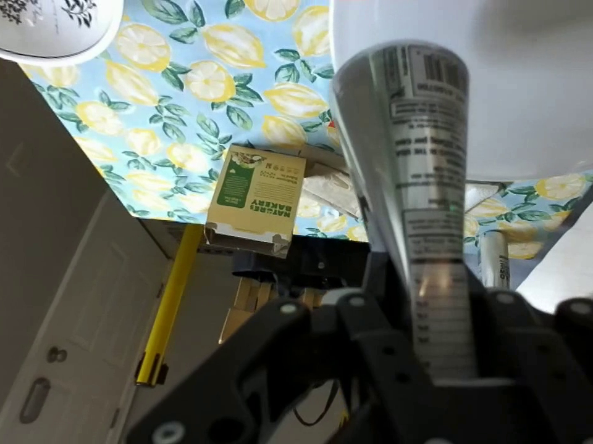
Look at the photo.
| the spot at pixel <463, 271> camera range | 5.2 in |
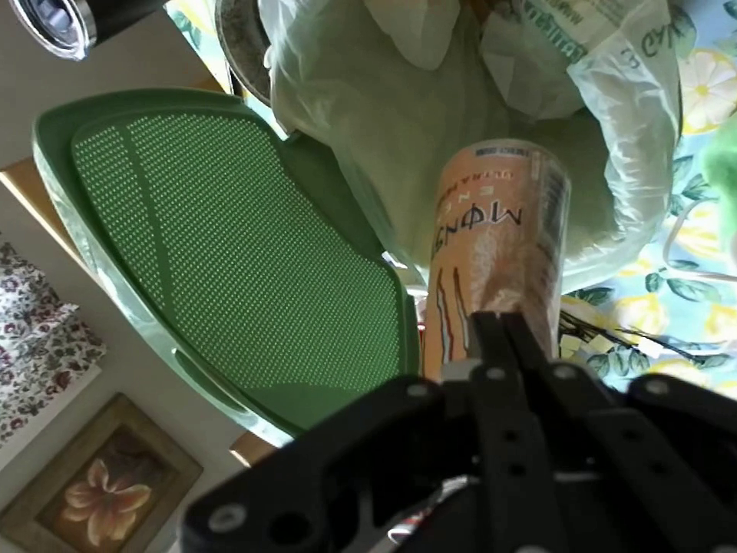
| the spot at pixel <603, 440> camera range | 3.7 in |
